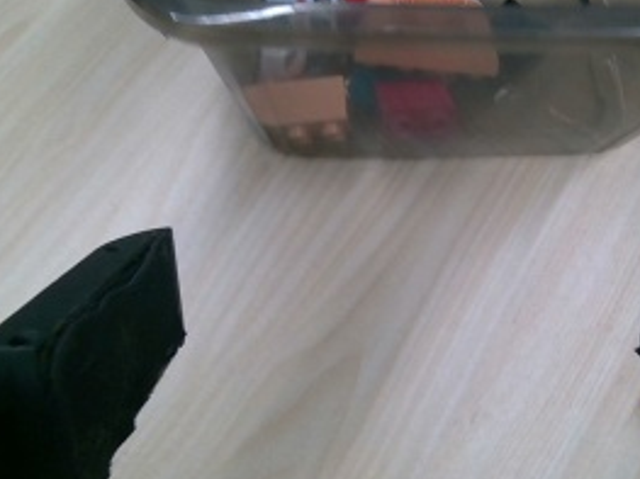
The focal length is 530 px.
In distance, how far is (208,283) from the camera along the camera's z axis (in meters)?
0.26

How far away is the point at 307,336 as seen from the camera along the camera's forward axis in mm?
246

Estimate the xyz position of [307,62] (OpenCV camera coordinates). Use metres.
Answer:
(-0.003, -0.056, 0.165)

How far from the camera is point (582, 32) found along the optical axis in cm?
13.4

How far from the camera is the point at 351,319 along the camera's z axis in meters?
0.25

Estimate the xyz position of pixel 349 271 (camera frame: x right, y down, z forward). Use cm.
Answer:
(1.5, 1.5, 25.3)

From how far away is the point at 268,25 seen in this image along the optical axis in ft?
0.46

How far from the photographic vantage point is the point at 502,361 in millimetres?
239

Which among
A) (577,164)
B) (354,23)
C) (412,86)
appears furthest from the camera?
(577,164)

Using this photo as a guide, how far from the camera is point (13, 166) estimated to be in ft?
0.90

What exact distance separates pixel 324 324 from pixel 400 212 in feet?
0.21

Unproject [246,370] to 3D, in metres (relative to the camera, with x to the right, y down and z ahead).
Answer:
(-0.032, 0.059, 0.244)

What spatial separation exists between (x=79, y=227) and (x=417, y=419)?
18.4 centimetres

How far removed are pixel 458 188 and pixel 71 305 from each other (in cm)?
21.8

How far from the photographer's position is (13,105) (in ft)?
0.93

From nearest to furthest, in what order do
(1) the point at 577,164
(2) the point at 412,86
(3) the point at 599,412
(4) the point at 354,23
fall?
(4) the point at 354,23 → (2) the point at 412,86 → (3) the point at 599,412 → (1) the point at 577,164

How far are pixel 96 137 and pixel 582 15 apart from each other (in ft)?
0.76

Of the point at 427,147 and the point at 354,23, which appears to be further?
the point at 427,147

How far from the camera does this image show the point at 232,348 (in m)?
0.25

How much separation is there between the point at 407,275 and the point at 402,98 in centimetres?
9.3

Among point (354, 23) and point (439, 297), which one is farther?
point (439, 297)

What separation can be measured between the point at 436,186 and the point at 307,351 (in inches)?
4.02

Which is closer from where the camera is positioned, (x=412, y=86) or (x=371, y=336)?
(x=412, y=86)
